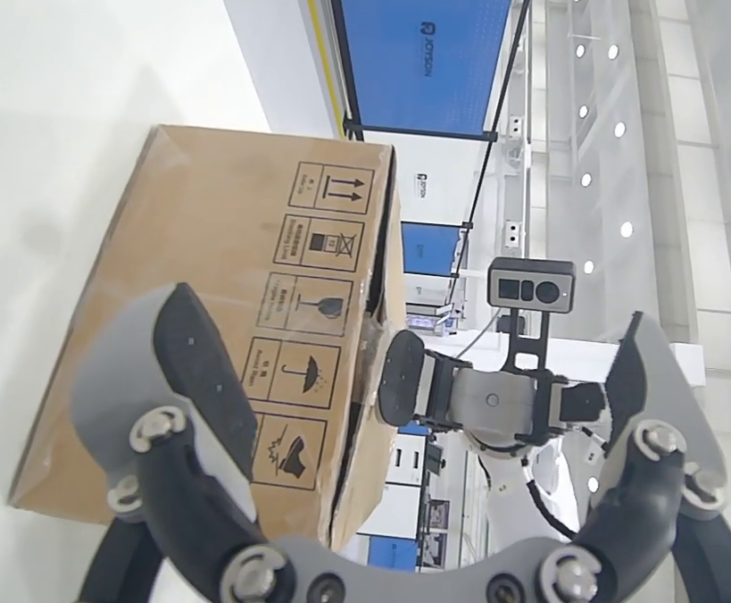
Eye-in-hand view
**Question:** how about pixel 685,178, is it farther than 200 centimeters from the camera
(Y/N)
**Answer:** Y

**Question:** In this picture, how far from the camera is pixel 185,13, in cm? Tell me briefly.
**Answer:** Pixel 185,13 sits 31.7 centimeters from the camera.

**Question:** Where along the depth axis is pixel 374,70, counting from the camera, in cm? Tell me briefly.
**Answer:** The camera sees pixel 374,70 at a depth of 256.8 centimeters.

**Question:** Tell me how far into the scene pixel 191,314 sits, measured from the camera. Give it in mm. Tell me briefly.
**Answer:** The depth of pixel 191,314 is 107 millimeters.

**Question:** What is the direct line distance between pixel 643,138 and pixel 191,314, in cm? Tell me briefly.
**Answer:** A string stretched from pixel 643,138 to pixel 191,314 would measure 649.6 centimeters.

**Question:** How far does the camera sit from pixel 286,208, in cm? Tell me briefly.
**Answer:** Pixel 286,208 lies at roughly 27.0 centimeters from the camera.

